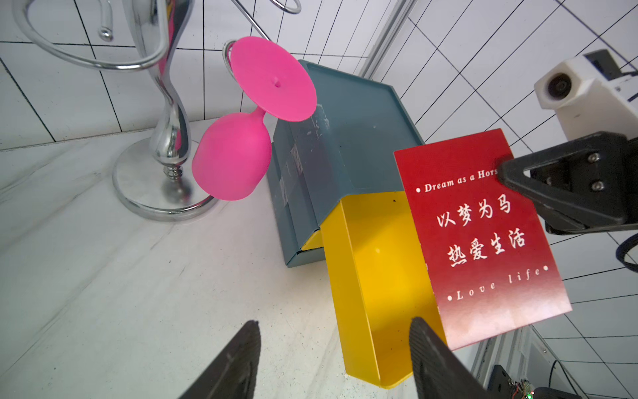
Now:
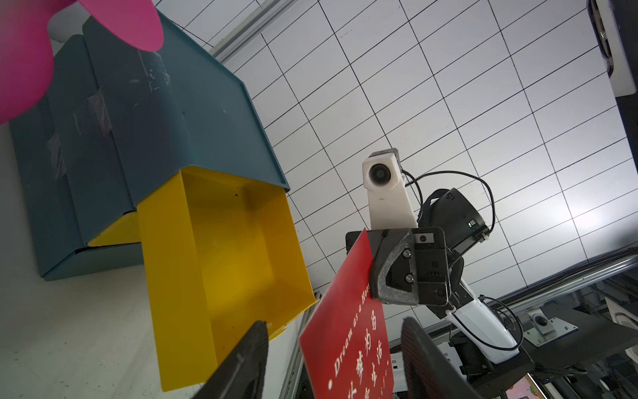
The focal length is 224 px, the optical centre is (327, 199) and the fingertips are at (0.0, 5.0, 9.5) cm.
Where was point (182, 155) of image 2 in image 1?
[341, 187]
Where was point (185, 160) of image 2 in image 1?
[343, 191]
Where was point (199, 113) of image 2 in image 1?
[353, 140]
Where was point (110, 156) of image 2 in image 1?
[304, 189]
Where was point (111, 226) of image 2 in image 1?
[310, 238]
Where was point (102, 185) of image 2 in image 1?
[303, 209]
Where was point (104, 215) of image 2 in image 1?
[306, 231]
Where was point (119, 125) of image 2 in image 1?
[305, 167]
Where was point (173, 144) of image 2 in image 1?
[334, 178]
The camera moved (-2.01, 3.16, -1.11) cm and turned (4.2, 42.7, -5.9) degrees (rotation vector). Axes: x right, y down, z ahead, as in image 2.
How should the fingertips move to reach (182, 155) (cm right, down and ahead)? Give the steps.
In image 1: (341, 187)
Lens distortion: small
Corrected for the turn = (341, 187) rotated by (-4.2, -42.7, 5.9) degrees = (146, 194)
Shift in y = 194 − 155 = 39 px
Pixels from centre = 194 − 199 = -5 px
Depth = (focal length × move down − pixels from centre × move ahead) / shift = (224 × 3.16 − (-5) × (-1.11)) / 39 = (707.84 − 5.55) / 39 = 702.29 / 39 = 18.0 cm
Right of the camera ≈ -11.7 cm
Down from the camera ≈ -3.3 cm
From the fingertips = (right, down, depth) − fingertips = (-11.7, -3.3, 18.0) − (0.0, 5.0, 9.5) = (-11.7, -8.3, 8.5) cm
Between the fingers? no
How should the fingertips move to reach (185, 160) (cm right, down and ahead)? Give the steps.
In image 1: (343, 191)
Lens distortion: small
Corrected for the turn = (343, 191) rotated by (-4.2, -42.7, 5.9) degrees = (148, 200)
Shift in y = 200 − 160 = 40 px
Pixels from centre = 200 − 199 = 1 px
Depth = (focal length × move down − pixels from centre × move ahead) / shift = (224 × 3.16 − 1 × (-1.11)) / 40 = (707.84 − (-1.11)) / 40 = 708.95 / 40 = 17.7 cm
Right of the camera ≈ -11.3 cm
Down from the camera ≈ -2.9 cm
From the fingertips = (right, down, depth) − fingertips = (-11.3, -2.9, 17.7) − (0.0, 5.0, 9.5) = (-11.3, -7.9, 8.2) cm
Between the fingers? no
